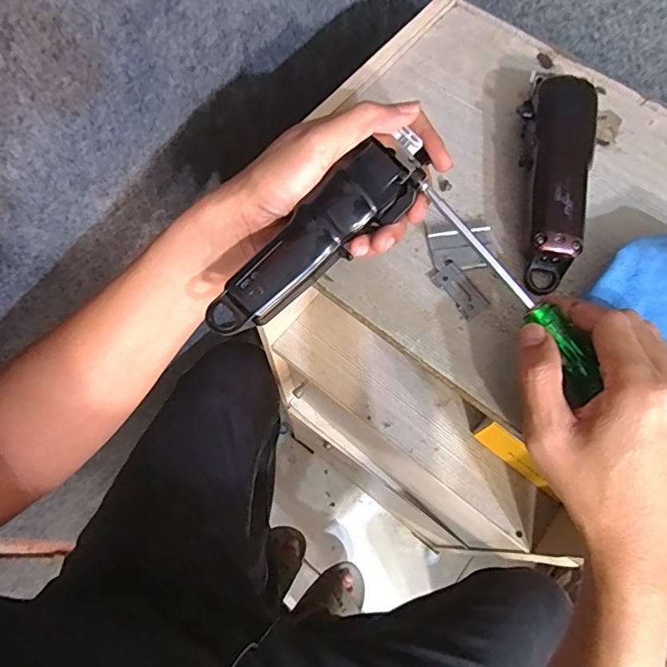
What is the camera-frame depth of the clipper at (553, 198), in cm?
37.6
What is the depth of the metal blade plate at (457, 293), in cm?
36.5
